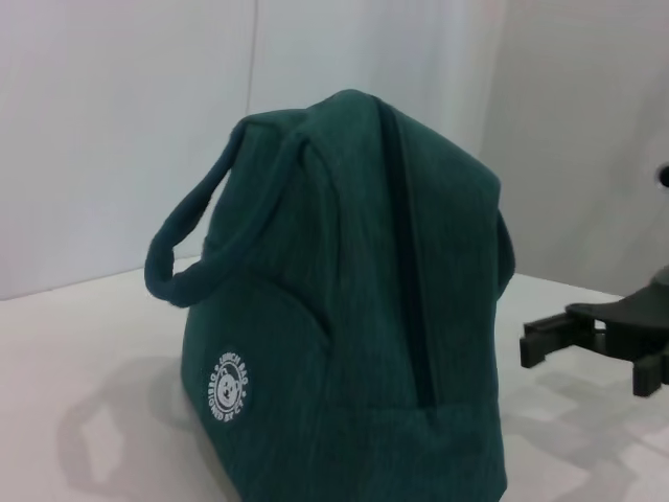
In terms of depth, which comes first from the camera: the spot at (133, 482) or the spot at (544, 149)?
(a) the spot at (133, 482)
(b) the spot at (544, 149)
(a) the spot at (133, 482)
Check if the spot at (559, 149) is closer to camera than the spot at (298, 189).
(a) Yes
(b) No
(b) No
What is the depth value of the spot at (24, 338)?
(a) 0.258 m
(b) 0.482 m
(b) 0.482 m
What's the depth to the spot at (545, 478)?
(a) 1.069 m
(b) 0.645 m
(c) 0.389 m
(c) 0.389 m
